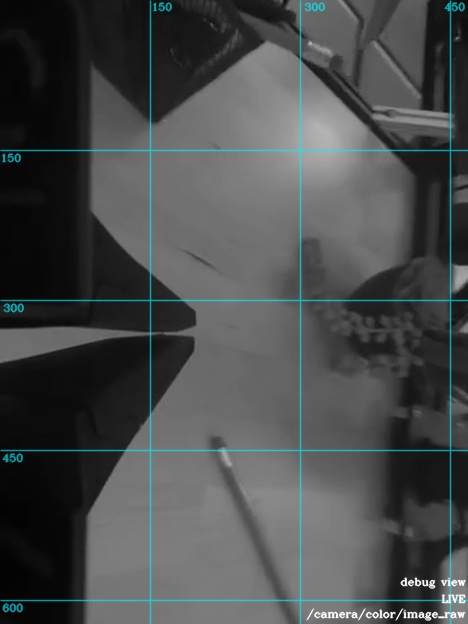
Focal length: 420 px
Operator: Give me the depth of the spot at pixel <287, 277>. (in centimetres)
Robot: About 34.8 cm
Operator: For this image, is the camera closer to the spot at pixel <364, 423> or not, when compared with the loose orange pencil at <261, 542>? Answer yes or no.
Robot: No
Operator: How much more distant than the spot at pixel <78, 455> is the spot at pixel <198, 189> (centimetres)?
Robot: About 23.6 cm
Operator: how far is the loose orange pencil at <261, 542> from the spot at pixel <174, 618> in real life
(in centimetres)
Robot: About 7.4 cm
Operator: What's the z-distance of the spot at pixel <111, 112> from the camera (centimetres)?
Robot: About 25.1 cm
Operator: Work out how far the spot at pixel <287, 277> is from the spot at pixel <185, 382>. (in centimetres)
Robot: About 12.8 cm
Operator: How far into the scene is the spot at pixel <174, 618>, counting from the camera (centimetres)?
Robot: About 26.0 cm
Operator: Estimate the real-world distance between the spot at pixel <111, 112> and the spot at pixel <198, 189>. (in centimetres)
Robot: About 7.4 cm
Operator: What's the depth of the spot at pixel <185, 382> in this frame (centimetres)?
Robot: About 27.5 cm
